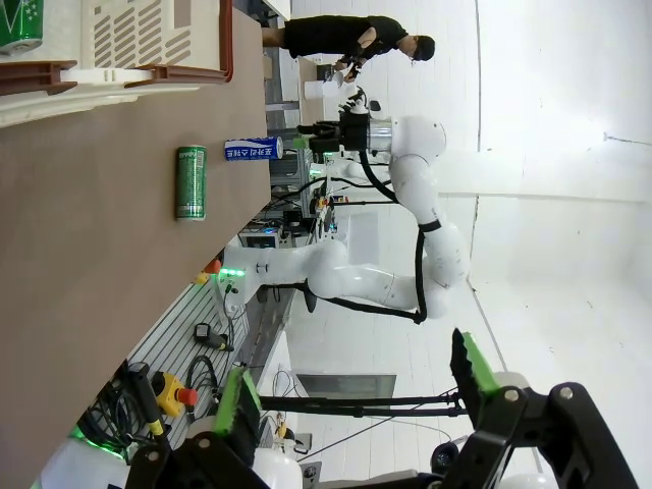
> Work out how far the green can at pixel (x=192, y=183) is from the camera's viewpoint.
approximately 2.0 feet
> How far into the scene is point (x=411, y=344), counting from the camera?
approximately 12.0 feet
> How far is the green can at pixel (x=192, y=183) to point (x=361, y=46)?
approximately 6.5 feet
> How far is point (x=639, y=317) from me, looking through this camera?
approximately 10.3 feet
